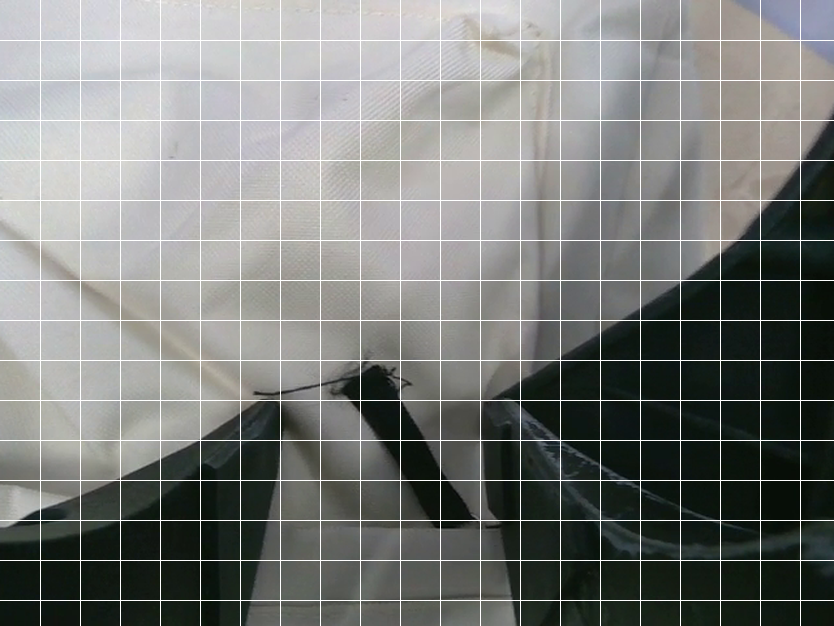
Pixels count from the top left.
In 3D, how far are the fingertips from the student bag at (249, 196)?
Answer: 6.8 cm.
